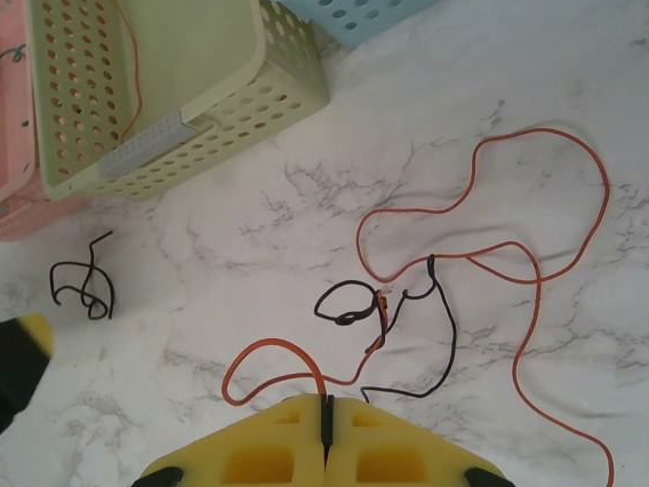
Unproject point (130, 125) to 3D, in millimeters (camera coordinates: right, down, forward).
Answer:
(-170, -104, 395)

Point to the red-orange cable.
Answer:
(546, 129)

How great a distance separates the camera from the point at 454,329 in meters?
0.248

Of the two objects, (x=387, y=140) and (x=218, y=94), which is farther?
(x=387, y=140)

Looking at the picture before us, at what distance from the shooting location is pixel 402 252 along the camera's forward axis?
10.60 inches

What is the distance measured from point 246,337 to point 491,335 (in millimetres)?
169

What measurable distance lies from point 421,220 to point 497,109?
0.074m

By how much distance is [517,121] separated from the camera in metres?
0.243

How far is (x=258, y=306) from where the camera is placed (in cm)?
32.0

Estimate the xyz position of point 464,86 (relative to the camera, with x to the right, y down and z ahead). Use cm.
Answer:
(8.0, -9.0, 25.9)

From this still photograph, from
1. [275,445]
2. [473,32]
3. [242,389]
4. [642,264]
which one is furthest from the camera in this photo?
[242,389]

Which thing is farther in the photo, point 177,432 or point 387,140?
point 177,432

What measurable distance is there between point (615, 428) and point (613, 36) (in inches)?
7.49

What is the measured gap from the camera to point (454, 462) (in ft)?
0.213

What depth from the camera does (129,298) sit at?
0.392 metres

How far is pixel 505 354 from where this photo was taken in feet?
0.772

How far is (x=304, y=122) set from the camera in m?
0.313

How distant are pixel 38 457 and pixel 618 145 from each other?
549 mm
